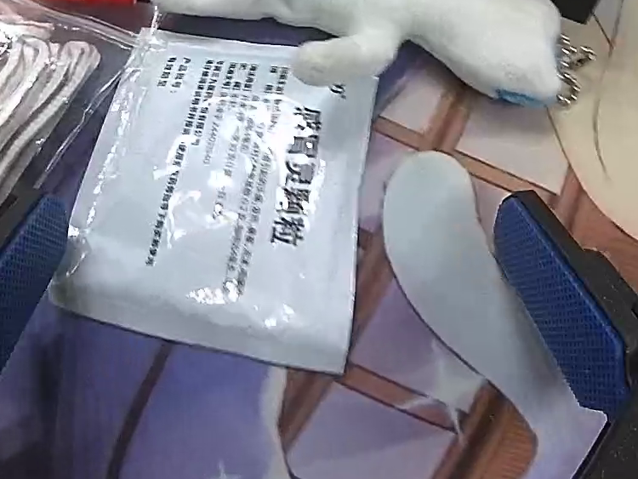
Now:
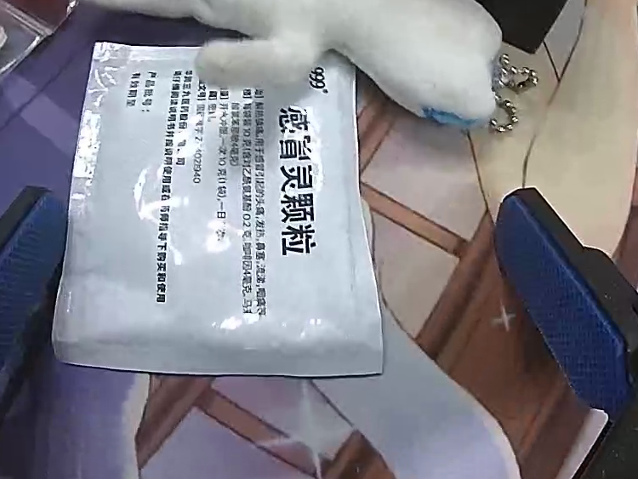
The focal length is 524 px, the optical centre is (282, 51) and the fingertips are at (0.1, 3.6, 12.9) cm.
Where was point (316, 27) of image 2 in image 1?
[392, 21]
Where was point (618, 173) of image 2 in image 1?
out of view
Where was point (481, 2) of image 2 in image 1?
out of view
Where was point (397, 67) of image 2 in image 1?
[470, 54]
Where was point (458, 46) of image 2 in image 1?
[524, 30]
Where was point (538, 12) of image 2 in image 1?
out of view
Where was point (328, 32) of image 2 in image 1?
[404, 25]
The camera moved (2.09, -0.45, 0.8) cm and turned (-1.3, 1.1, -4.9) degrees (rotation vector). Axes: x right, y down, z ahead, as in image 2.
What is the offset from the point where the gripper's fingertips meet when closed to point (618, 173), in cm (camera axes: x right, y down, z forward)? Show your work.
Same point in image 1: out of view, so can't triangulate
Estimated depth ≈ 11.8 cm
Right of the camera ≈ 9.1 cm
Down from the camera ≈ 3.3 cm
From the fingertips = (right, down, depth) - fingertips = (9.1, 3.3, 11.8) - (0.1, 3.6, 12.9) = (9.0, -0.3, -1.1) cm
Between the fingers? no
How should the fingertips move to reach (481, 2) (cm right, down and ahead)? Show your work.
Same point in image 1: out of view, so can't triangulate
Estimated depth ≈ 13.8 cm
Right of the camera ≈ 5.6 cm
Down from the camera ≈ -1.3 cm
From the fingertips = (right, down, depth) - fingertips = (5.6, -1.3, 13.8) - (0.1, 3.6, 12.9) = (5.5, -4.9, 0.9) cm
Between the fingers? no
